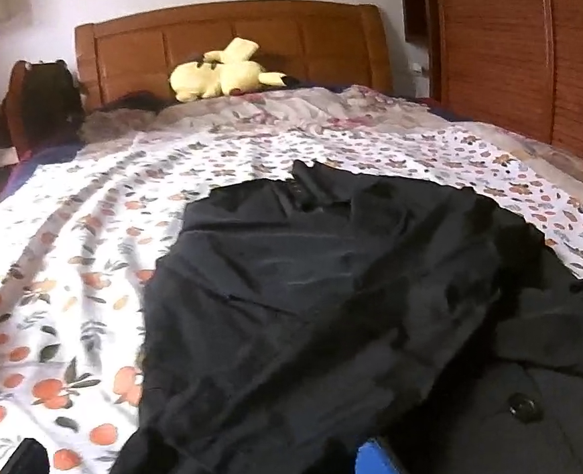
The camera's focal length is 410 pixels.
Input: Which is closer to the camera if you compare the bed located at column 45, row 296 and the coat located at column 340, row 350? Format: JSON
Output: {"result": "coat"}
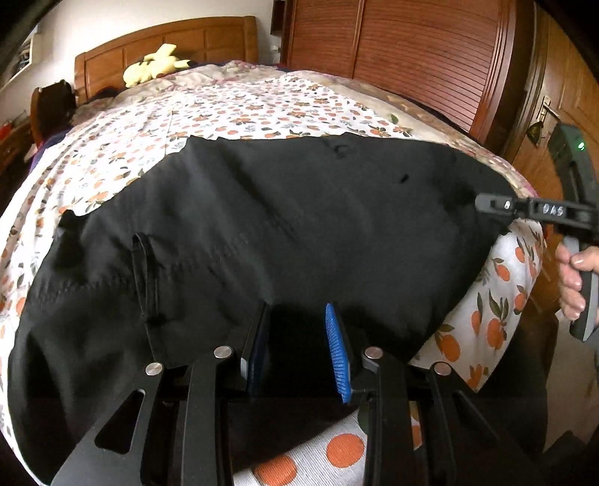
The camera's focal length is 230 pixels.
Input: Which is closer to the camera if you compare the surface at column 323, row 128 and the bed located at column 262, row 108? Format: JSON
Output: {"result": "surface at column 323, row 128"}
